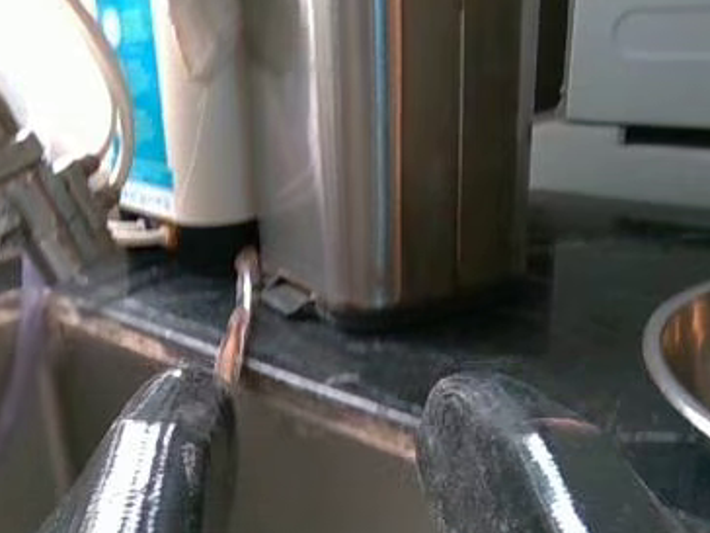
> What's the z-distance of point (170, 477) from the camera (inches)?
2.6 in
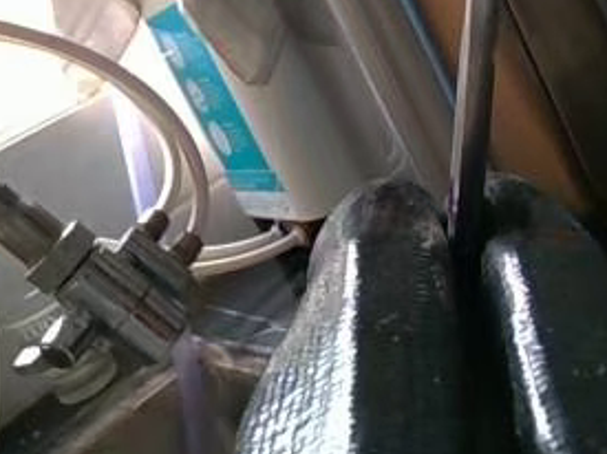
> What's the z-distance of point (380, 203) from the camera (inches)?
3.3 in
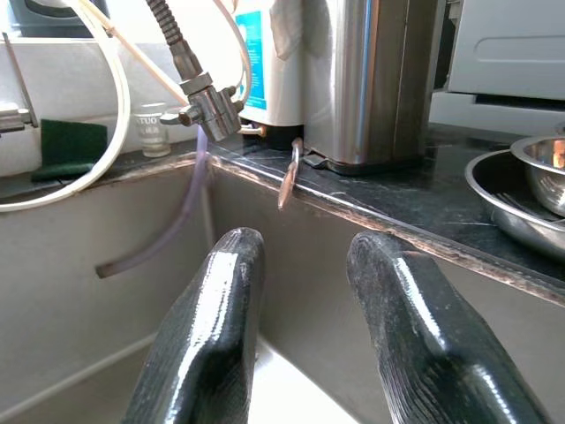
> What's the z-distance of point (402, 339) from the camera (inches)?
2.6 in
